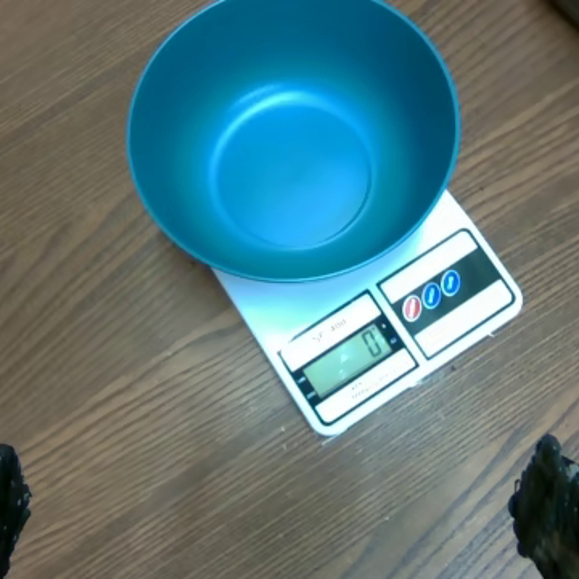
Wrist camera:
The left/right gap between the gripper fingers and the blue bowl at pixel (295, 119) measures 0.9cm right.
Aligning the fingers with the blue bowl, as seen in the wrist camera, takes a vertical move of 2.3cm up.
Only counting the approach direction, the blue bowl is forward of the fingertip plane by 27.8cm.
